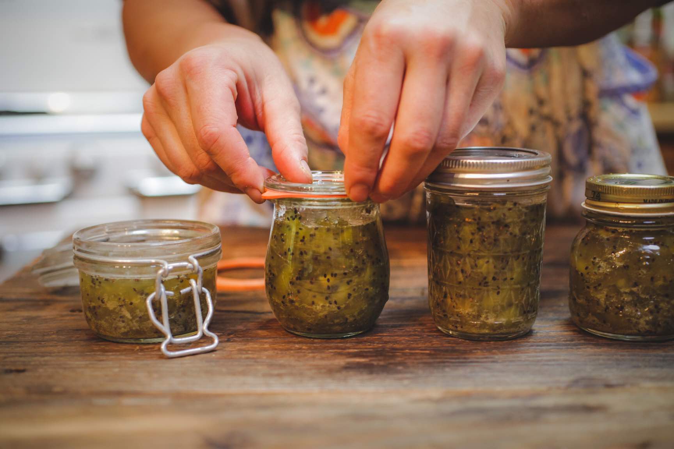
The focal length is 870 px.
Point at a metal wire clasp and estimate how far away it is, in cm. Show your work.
Position in the image: (197, 308)
Endpoints: (176, 262), (189, 354)
Size in the image = √((189 − 176)² + (354 − 262)²) = 93 px
True size ≈ 5.1 cm
Depth = focal length × true size ÷ size in the image = 870 × 5.1 ÷ 93 = 47.7 cm
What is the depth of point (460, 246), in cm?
48.4
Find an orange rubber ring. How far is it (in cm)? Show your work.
Position in the image: (239, 283)
Endpoints: (215, 279), (263, 267)
Size in the image = √((263 − 215)² + (279 − 267)²) = 49 px
True size ≈ 3.4 cm
Depth = focal length × true size ÷ size in the image = 870 × 3.4 ÷ 49 = 60.4 cm
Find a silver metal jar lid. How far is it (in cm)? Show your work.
Position in the image: (492, 168)
Endpoints: (426, 179), (548, 165)
Size in the image = √((548 − 426)² + (179 − 165)²) = 123 px
True size ≈ 6.8 cm
Depth = focal length × true size ÷ size in the image = 870 × 6.8 ÷ 123 = 48.1 cm
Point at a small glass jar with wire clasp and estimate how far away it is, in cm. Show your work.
Position in the image: (148, 281)
Endpoints: (75, 266), (214, 291)
Size in the image = √((214 − 75)² + (291 − 266)²) = 141 px
True size ≈ 8.0 cm
Depth = focal length × true size ÷ size in the image = 870 × 8.0 ÷ 141 = 49.4 cm
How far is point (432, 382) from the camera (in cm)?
44.0
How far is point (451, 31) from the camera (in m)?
0.441
